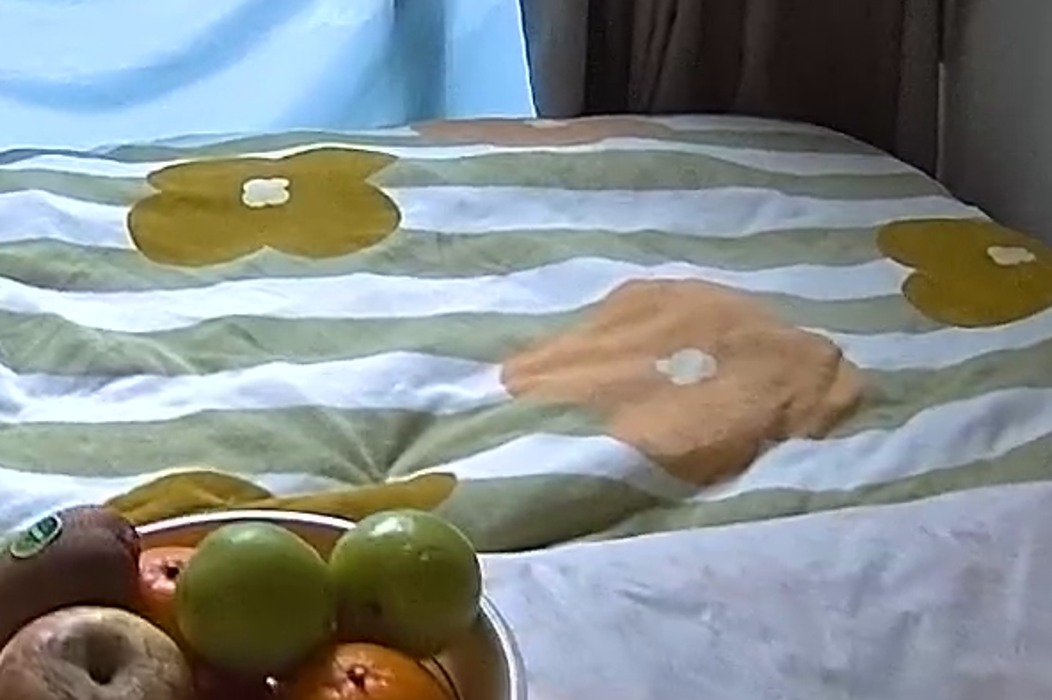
Should a person facing the camera turn right to look at the green fruit at column 256, row 587?
Yes
If the green fruit at column 256, row 587 were slid straight up to the top edge of the photo, would it still be in the right half?
No
